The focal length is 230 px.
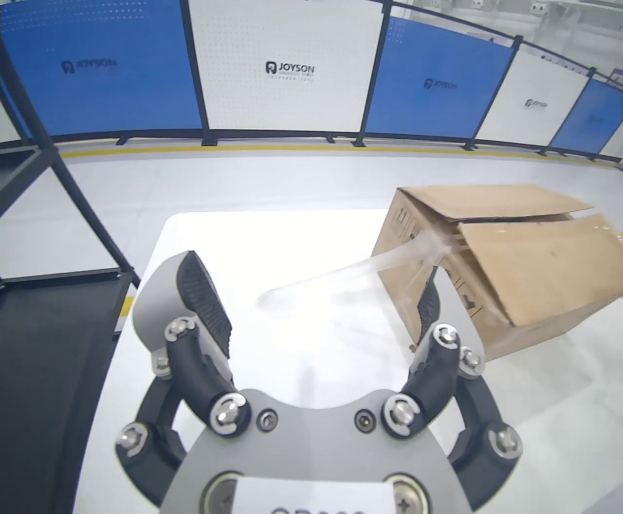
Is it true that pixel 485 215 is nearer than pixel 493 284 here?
No

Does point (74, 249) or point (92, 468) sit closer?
point (92, 468)

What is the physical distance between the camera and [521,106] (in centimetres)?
245.0

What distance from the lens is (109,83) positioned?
164.1cm

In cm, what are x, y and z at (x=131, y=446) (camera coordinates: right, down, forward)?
(-5.3, 5.4, 6.1)

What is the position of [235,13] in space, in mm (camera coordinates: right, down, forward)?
(-594, -1760, 1555)

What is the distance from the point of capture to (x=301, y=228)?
0.516 m

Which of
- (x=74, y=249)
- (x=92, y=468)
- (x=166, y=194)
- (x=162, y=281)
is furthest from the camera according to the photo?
(x=166, y=194)

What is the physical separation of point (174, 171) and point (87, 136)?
93.8cm

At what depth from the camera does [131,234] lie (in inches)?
51.08

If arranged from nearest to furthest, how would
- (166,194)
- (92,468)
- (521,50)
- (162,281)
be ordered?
1. (162,281)
2. (92,468)
3. (166,194)
4. (521,50)

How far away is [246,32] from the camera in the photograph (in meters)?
1.651

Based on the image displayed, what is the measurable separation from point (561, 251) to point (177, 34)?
7.934 feet

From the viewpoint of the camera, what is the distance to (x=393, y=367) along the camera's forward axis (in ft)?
1.092

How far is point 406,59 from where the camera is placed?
77.96 inches

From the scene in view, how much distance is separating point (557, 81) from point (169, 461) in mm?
4046

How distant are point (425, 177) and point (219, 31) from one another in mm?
2000

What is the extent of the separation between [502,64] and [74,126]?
399.3 centimetres

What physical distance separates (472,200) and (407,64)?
2432 millimetres

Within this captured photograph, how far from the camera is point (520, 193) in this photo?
373 mm

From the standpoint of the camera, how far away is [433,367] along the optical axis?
0.073 meters

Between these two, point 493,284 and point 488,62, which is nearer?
point 493,284

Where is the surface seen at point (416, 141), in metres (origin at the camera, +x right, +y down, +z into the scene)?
(1.135, -1.314, 2.609)
